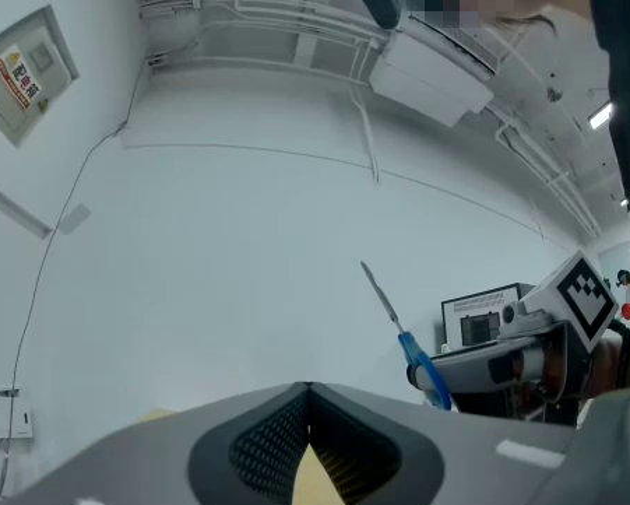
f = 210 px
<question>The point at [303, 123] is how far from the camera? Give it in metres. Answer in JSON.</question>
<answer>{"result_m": 1.40}</answer>
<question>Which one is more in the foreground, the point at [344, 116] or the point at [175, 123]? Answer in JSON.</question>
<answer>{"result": "point at [175, 123]"}</answer>
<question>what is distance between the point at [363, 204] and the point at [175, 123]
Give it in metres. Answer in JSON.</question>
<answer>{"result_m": 1.35}</answer>
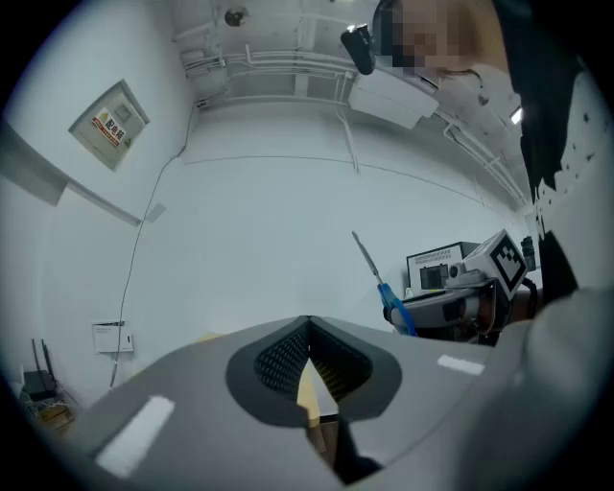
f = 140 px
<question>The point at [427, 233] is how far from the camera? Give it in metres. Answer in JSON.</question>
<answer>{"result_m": 1.10}</answer>
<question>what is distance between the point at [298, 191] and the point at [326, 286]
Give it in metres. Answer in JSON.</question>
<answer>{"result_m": 0.73}</answer>
